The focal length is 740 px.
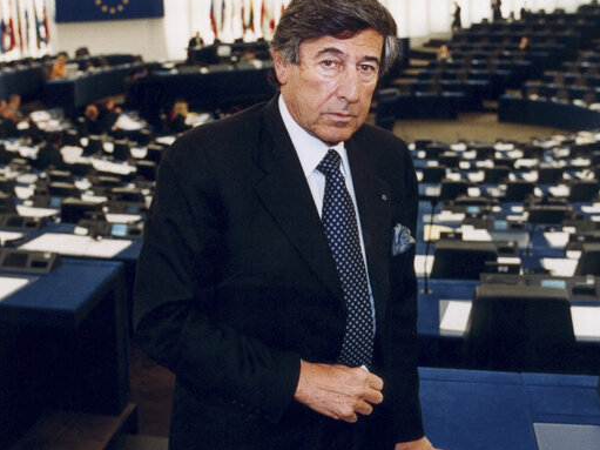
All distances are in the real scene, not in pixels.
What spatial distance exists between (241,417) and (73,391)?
261cm

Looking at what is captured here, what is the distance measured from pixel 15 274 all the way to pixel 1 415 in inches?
25.5

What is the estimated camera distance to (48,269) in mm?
3488

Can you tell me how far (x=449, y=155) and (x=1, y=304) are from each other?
316 inches

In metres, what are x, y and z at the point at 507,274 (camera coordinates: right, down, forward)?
(1.04, 0.25, 3.78)

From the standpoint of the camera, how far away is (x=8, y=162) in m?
9.36

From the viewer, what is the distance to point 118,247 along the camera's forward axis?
4.47 meters

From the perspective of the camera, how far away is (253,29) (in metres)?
20.9

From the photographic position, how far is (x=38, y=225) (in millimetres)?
4797

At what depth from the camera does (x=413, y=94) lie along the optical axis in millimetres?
16608

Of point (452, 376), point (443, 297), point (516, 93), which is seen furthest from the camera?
point (516, 93)

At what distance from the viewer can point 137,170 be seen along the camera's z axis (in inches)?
333

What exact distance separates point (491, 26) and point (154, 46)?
382 inches

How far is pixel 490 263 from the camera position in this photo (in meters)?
4.02

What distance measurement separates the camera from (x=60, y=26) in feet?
63.7

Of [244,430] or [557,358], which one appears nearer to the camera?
[244,430]

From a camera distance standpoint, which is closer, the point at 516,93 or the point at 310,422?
the point at 310,422

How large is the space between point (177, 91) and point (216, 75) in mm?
960

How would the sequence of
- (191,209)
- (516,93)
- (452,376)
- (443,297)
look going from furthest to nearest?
(516,93) → (443,297) → (452,376) → (191,209)

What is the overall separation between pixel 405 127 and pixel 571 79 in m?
3.69

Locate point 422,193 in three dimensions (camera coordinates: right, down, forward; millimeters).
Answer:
(1336, -349, 8169)

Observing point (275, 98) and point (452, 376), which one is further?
point (452, 376)

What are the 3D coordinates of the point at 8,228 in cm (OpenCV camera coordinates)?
(-190, 2, 478)
